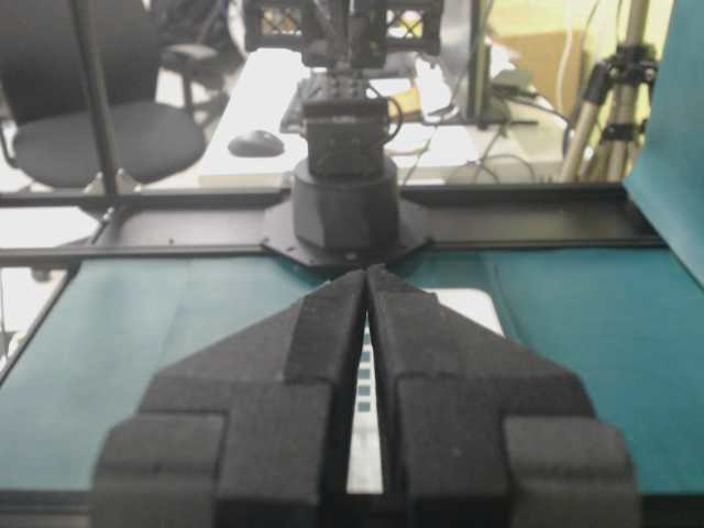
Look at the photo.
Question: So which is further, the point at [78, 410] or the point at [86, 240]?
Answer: the point at [86, 240]

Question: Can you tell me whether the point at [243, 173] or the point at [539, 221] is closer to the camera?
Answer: the point at [539, 221]

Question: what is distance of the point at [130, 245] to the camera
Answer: 759 millimeters

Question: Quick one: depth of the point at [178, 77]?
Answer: 3211 millimeters

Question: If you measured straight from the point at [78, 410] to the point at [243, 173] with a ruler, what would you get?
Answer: 714 millimeters

